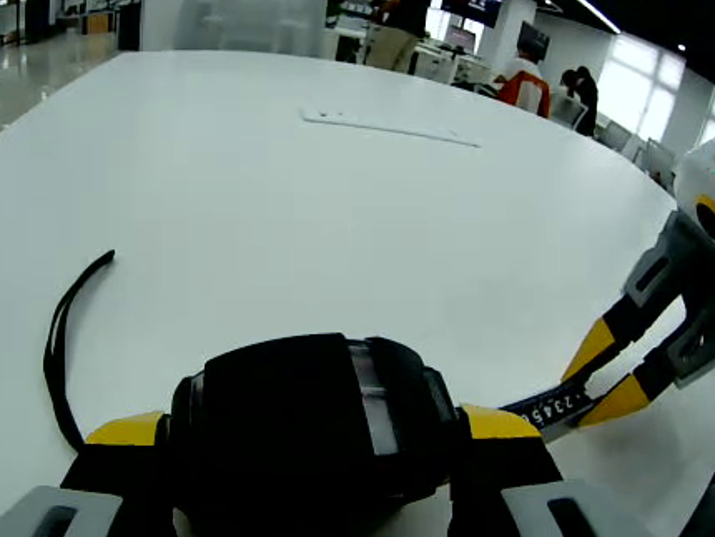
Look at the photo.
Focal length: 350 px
### Which one is deeper in the image, pixel [54, 441] or pixel [220, 346]?
pixel [220, 346]

### Which one is deeper in the image, pixel [235, 107] or pixel [167, 185]?
pixel [235, 107]

### Which one is deeper in the image, pixel [428, 97] or pixel [363, 321]?
pixel [428, 97]

### Is pixel [401, 193] at less than 24 cm from the camera?
no

### what's the real distance pixel [428, 97] to pixel [363, 321]
Measure in centimetres. Leave out the unit.
71.3

### Judging from the image, how far is pixel [54, 441] from pixel [235, 107]? Measure in centimetres. Leave out the unit.
45.3

### Pixel [167, 185] is how far from pixel [220, 346]? Measure in centimetres. Leave out the unit.
16.9

